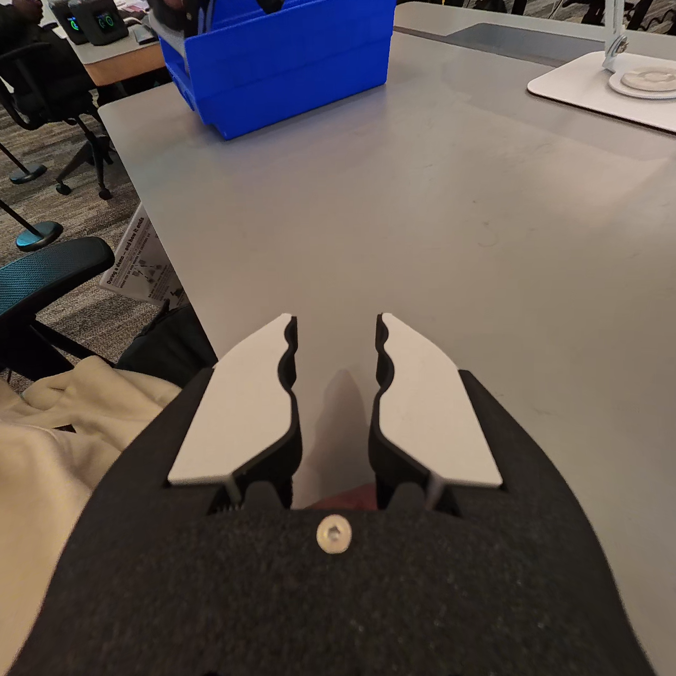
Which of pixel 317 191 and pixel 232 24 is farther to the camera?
pixel 232 24

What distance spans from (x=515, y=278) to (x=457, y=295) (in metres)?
0.05

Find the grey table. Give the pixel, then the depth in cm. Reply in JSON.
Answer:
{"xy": [439, 237], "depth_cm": 24.6}

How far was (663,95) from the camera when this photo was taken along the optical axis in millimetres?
311

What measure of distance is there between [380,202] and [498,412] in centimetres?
25.5

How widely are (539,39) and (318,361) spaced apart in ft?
2.19

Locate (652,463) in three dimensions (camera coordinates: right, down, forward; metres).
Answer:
(0.158, 0.063, 0.142)

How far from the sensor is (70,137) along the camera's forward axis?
244.4 centimetres

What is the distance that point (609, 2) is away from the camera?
309 mm

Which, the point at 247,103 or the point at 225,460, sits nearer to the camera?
the point at 225,460

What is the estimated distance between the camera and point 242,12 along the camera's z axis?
444mm

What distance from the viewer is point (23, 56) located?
136.0cm

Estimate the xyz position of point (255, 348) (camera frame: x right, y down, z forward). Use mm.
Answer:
(-30, 4, 101)

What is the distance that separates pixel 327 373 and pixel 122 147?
19.36 inches

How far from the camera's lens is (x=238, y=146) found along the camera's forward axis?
1.248 ft

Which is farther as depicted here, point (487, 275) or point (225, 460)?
point (487, 275)

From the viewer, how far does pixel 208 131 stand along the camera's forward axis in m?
0.42

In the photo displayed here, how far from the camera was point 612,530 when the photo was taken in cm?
13.1
